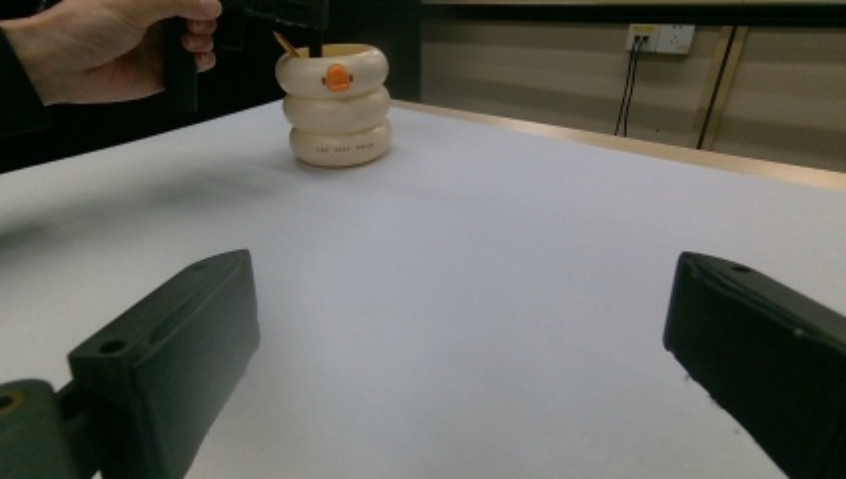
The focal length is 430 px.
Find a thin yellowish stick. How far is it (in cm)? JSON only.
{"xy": [286, 44], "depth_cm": 36.3}
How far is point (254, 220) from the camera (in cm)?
33.1
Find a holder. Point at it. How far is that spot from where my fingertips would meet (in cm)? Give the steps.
Where the fingertips would meet: pixel (456, 263), depth ≈ 11.2 cm
Holder: pixel (336, 104), depth ≈ 37.6 cm
Ahead = object depth - fingertip depth = 37.6 - 11.2 = 26.4 cm
Right of the fingertips ≈ -8.4 cm
Down from the fingertips ≈ -12.3 cm
Total distance = √(ahead² + right² + down²) = √(26.4² + (-8.4)² + (-12.3)²) = 30.3 cm
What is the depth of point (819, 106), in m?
1.164
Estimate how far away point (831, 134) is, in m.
1.177
